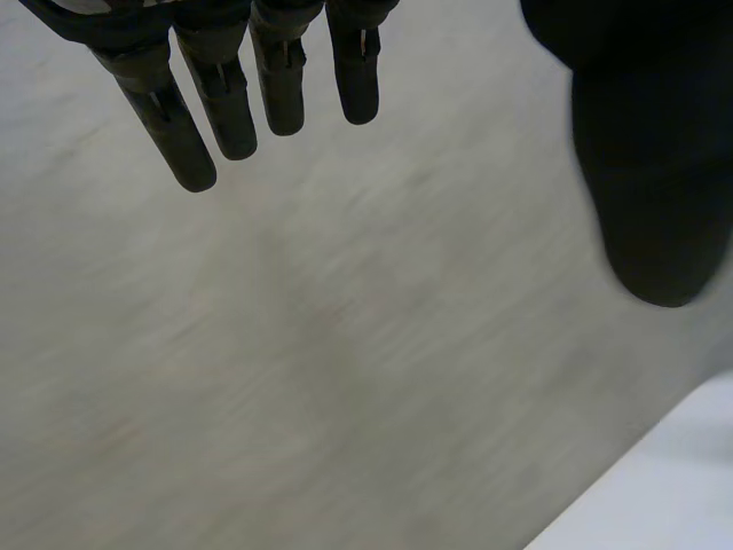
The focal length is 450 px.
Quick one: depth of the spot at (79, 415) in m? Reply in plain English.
The camera sees the spot at (79, 415) at a depth of 0.518 m.
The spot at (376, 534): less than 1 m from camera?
Yep
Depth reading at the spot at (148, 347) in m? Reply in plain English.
The scene depth at the spot at (148, 347) is 0.562 m.
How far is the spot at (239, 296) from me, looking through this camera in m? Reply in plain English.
In camera coordinates, the spot at (239, 296) has a depth of 0.617 m.
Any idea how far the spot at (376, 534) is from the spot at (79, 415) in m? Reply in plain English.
A straight line from the spot at (376, 534) to the spot at (79, 415) would be 0.395 m long.
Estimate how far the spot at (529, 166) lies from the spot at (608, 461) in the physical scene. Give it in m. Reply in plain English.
A string stretched from the spot at (608, 461) to the spot at (529, 166) would measure 0.542 m.
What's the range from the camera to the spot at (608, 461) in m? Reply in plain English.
The estimated depth of the spot at (608, 461) from the camera is 0.736 m.
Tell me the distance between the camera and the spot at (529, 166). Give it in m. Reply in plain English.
The spot at (529, 166) has a depth from the camera of 0.868 m.
